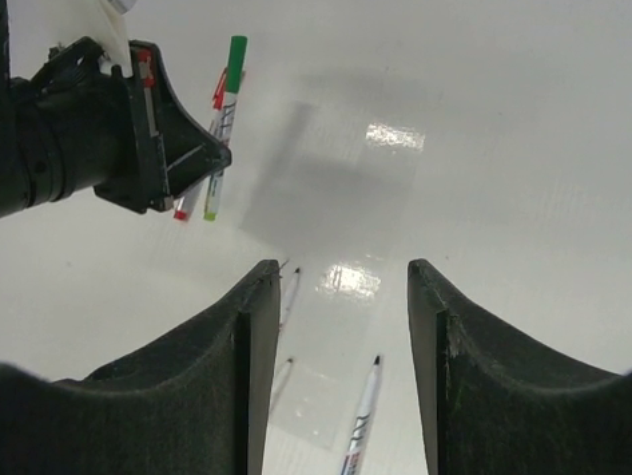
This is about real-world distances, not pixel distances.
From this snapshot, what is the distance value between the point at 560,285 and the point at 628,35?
186 millimetres

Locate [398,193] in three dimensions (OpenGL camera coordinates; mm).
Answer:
(63, 34, -397)

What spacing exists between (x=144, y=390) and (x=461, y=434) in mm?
46

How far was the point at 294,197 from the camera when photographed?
427 millimetres

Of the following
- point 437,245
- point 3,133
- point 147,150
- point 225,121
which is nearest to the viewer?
point 3,133

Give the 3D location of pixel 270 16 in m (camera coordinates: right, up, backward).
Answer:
(-0.040, 0.197, -0.462)

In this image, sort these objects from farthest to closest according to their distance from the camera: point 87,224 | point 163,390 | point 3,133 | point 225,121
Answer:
point 87,224 → point 225,121 → point 3,133 → point 163,390

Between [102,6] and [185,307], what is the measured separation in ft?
0.834

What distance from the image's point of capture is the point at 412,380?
0.373 m

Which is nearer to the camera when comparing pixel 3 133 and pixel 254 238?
pixel 3 133

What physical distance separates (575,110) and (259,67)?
0.261 meters

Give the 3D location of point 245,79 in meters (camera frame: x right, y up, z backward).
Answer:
(-0.062, 0.139, -0.461)

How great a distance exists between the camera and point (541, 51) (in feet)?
1.226

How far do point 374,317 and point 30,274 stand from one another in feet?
1.112

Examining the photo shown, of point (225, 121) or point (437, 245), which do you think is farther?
point (225, 121)

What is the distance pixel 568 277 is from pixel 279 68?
286 millimetres

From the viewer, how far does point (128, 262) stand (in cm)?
47.4

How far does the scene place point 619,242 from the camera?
33.7 centimetres

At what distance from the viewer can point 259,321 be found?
11.0 centimetres

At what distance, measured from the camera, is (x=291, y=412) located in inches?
15.78

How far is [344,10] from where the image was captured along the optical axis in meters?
0.438

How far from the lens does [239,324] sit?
0.325ft
